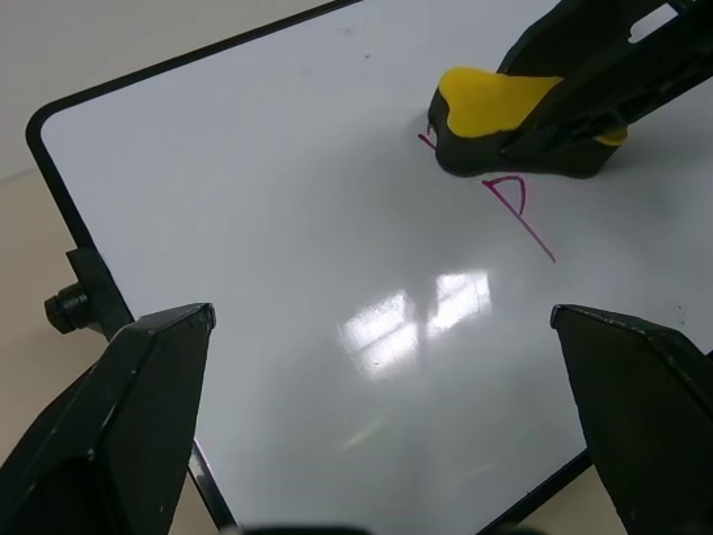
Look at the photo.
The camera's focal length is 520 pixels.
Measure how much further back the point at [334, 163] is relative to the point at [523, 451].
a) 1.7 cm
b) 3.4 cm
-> b
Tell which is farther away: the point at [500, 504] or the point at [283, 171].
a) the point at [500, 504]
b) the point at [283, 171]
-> b
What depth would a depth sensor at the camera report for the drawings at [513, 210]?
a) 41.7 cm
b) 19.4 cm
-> b
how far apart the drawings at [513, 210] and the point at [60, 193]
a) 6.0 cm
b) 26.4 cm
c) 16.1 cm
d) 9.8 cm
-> c
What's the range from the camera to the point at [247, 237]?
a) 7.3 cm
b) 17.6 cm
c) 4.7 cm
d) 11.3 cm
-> b
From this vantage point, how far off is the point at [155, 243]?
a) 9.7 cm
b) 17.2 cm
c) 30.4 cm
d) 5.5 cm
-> b
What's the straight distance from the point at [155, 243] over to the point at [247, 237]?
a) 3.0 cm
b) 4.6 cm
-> a
